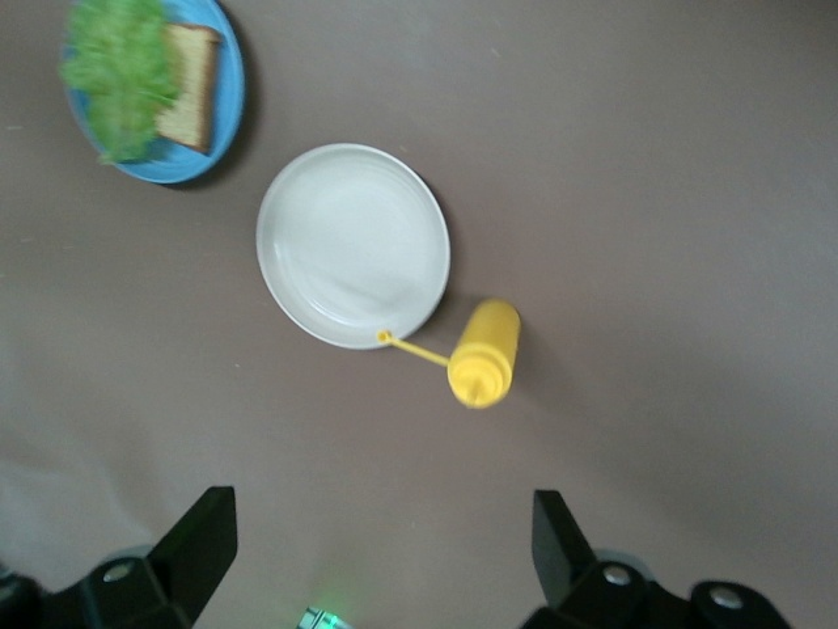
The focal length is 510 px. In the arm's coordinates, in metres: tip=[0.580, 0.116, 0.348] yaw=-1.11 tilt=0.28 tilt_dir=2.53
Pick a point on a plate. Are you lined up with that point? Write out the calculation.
Plate: at (354, 248)
Spot straight below the gripper: (496, 290)
Gap right in the image ~ -0.143 m
Gap up in the image ~ 0.040 m
Image right, in the arm's axes = (cos(yaw), sin(yaw)) = (cos(-1.11), sin(-1.11)) = (0.445, -0.896)
Image up, in the arm's axes = (-sin(yaw), cos(yaw)) = (0.896, 0.445)
Move = gap right * image right + gap up * image up = -0.143 * (0.445, -0.896) + 0.040 * (0.896, 0.445) = (-0.028, 0.146) m
Goal = tip + move = (0.580, 0.116) + (-0.028, 0.146) = (0.552, 0.262) m
Length of the move = sqrt((-0.028)**2 + 0.146**2) = 0.149 m
Lined up (within 0.02 m)? 0.149 >= 0.02, so no
